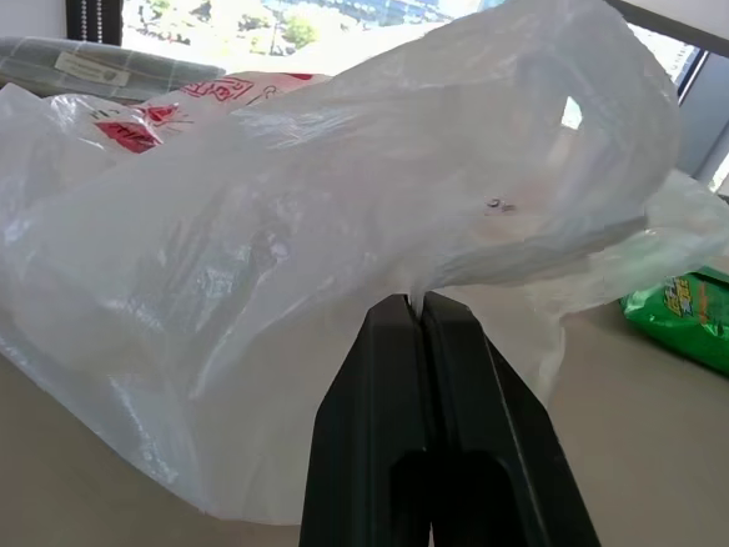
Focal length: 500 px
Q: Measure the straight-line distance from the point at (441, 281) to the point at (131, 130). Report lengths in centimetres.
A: 15.6
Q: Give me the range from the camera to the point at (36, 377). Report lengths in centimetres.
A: 13.9
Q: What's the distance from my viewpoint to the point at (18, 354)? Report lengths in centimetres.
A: 14.1
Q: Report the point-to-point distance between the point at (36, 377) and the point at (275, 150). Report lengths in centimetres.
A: 9.4
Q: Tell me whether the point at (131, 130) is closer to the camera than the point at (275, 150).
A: No
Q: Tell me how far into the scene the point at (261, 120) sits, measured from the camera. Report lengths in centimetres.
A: 15.1
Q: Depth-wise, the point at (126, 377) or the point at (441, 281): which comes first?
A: point at (441, 281)
